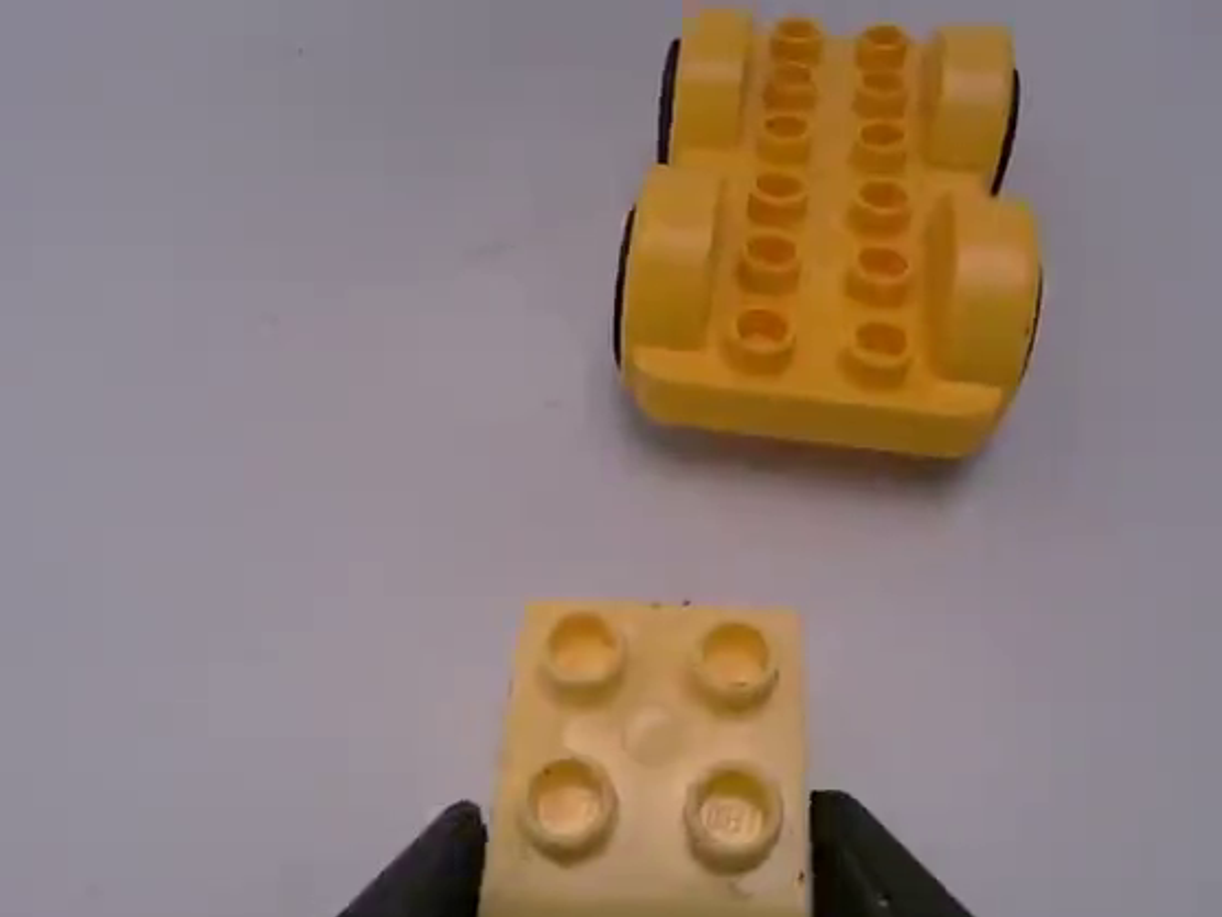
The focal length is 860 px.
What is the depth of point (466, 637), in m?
0.117
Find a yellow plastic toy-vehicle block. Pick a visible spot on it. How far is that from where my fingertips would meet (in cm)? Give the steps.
Where the fingertips would meet: at (652, 845), depth ≈ 9.5 cm
Yellow plastic toy-vehicle block: at (646, 872), depth ≈ 8.0 cm
Ahead = object depth − fingertip depth = 8.0 − 9.5 = -1.5 cm
Right of the fingertips ≈ -0.1 cm
Down from the fingertips ≈ -0.3 cm
Distance = √(ahead² + right² + down²) = √((-1.5)² + (-0.1)² + (-0.3)²) = 1.5 cm
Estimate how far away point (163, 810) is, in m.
0.104
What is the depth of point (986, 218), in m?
0.118
